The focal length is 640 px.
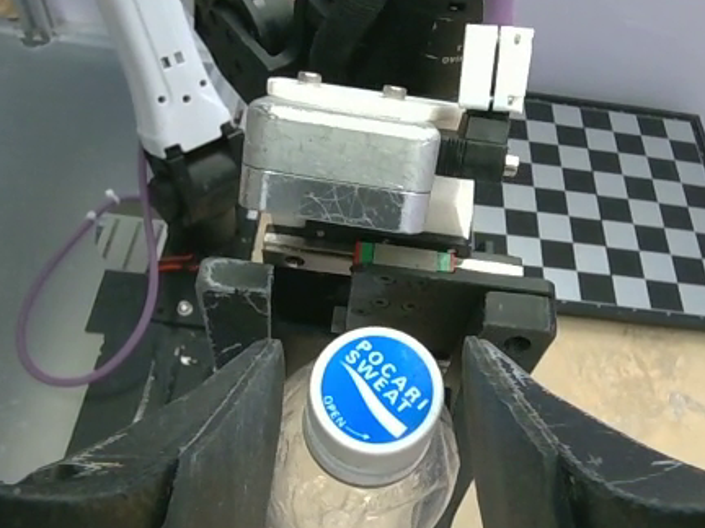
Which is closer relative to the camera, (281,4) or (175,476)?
(175,476)

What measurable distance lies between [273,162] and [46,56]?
737 millimetres

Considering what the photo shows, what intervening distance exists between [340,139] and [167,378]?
1.517ft

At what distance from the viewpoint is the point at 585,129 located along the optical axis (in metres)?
0.757

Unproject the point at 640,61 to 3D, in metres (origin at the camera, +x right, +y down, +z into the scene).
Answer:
(0.345, -0.244, 0.755)

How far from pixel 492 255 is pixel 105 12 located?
0.372 metres

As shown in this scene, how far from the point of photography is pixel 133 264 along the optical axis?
609 millimetres

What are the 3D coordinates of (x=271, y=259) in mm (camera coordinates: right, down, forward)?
(-24, -1, 197)

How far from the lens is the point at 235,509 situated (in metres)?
0.097

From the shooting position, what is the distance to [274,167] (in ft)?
0.449

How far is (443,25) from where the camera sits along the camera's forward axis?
0.196m

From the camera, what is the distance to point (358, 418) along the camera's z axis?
13.5 cm

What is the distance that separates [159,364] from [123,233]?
0.145 metres

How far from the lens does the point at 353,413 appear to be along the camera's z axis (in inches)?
5.34

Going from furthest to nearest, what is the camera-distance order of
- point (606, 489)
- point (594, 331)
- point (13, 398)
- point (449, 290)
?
point (594, 331), point (13, 398), point (449, 290), point (606, 489)

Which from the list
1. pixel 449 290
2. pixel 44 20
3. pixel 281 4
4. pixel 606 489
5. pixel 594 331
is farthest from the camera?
pixel 44 20

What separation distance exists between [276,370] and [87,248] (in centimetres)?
53.6

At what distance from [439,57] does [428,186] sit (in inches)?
3.35

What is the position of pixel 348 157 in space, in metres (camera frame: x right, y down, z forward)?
(-0.001, -0.022, 0.135)

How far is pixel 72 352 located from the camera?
1.825ft

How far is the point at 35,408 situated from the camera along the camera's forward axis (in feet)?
1.726

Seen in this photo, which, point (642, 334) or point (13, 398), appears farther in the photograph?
point (642, 334)

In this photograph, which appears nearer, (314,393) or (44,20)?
(314,393)
